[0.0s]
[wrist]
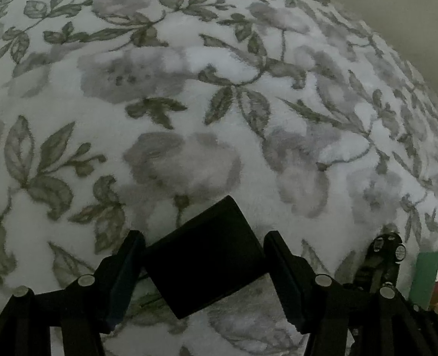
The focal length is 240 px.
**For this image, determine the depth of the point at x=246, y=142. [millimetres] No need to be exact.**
149 mm.

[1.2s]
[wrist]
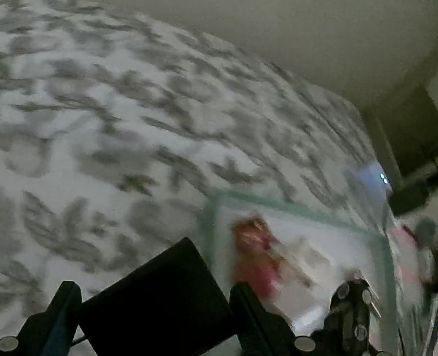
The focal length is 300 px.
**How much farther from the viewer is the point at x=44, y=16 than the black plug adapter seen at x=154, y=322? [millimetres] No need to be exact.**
232 mm.

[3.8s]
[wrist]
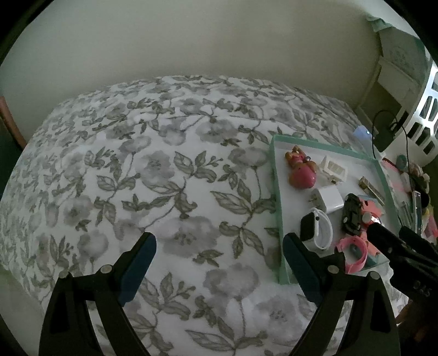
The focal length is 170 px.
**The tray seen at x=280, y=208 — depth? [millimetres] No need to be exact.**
209 mm.

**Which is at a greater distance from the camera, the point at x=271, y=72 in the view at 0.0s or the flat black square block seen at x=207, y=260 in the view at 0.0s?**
The point at x=271, y=72 in the view at 0.0s.

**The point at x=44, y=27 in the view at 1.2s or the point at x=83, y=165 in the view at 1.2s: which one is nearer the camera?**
The point at x=83, y=165 in the view at 1.2s.

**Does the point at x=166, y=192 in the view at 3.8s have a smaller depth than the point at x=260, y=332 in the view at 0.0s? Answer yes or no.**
No.

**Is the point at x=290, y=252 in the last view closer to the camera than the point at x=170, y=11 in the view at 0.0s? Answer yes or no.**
Yes.

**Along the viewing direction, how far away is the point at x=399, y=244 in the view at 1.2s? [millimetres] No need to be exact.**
475 mm.

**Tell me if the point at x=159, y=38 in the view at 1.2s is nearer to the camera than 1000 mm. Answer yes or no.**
Yes.

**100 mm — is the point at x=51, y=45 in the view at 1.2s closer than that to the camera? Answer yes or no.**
No.

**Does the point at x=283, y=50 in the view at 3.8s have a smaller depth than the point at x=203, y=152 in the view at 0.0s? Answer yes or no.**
No.

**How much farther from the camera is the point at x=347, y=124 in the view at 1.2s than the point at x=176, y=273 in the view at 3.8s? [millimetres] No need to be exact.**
359 mm.

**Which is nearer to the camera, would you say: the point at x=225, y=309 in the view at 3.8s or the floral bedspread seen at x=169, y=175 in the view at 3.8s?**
The point at x=225, y=309 in the view at 3.8s.

